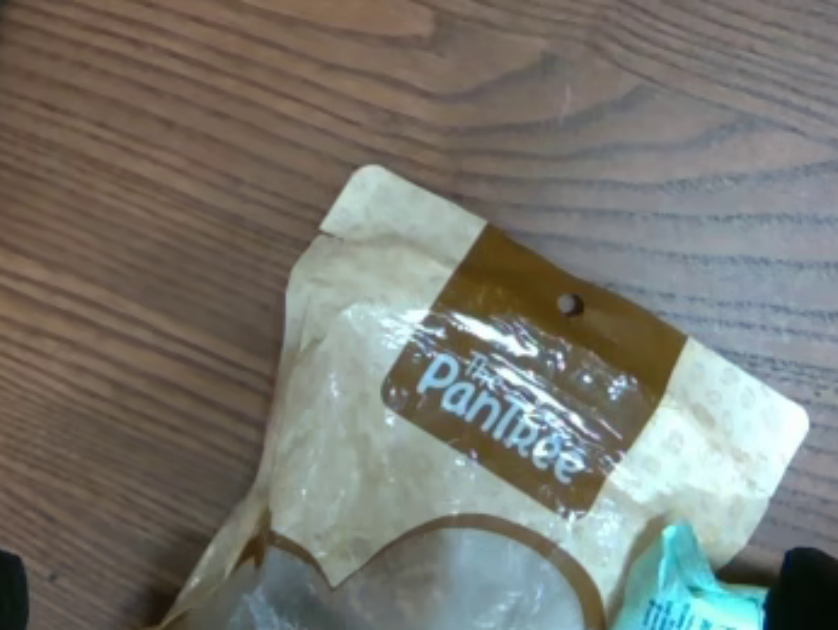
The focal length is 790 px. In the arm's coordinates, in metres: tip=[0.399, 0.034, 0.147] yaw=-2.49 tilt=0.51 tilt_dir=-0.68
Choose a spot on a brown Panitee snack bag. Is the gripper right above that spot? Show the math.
Brown Panitee snack bag: at (512, 425)
Where the gripper would land: (442, 443)
Gap right in the picture ~ 0.019 m
Gap up in the picture ~ 0.005 m
Picture right, in the arm's axes = (cos(yaw), sin(yaw)) = (cos(-2.49), sin(-2.49)) = (-0.795, -0.606)
Picture up, in the arm's axes = (-sin(yaw), cos(yaw)) = (0.606, -0.795)
Move = gap right * picture right + gap up * picture up = 0.019 * (-0.795, -0.606) + 0.005 * (0.606, -0.795) = (-0.012, -0.015) m
Target = tip + move = (0.399, 0.034) + (-0.012, -0.015) = (0.387, 0.019) m
Distance to move = sqrt((-0.012)**2 + (-0.015)**2) = 0.019 m
Lined up (within 0.02 m)? 0.019 < 0.02, so yes
